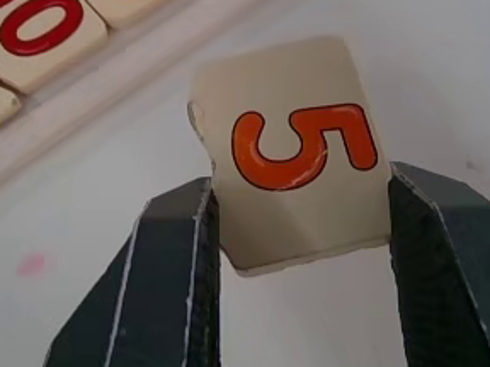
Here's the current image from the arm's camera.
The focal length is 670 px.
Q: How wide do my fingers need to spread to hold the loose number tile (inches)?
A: 1.0 inches
